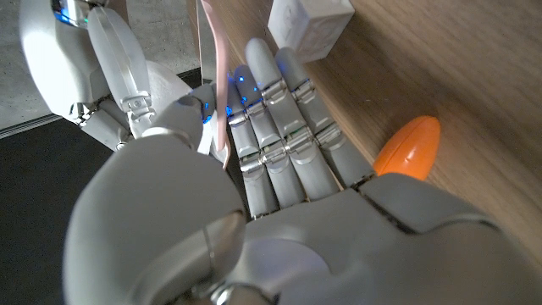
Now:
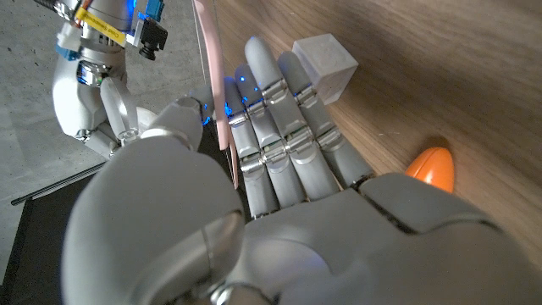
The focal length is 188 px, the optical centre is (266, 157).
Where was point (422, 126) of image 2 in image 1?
[413, 92]
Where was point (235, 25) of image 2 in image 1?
out of view
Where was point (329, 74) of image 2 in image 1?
[320, 17]
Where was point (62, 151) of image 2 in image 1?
[1, 93]
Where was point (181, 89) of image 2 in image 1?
[151, 33]
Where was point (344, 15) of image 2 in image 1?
out of view
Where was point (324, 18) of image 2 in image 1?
out of view
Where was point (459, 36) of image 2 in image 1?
out of view
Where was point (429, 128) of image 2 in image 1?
[421, 94]
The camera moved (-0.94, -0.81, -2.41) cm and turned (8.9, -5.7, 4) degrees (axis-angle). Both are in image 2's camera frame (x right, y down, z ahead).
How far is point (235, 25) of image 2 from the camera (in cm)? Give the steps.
Match in image 1: out of view, so can't triangulate
Depth by eye ≈ 47.9 cm
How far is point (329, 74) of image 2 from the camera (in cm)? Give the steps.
Match in image 1: (320, 17)
Lens distortion: small, but non-square pixels can throw off triangulation
Depth by eye ≈ 19.8 cm
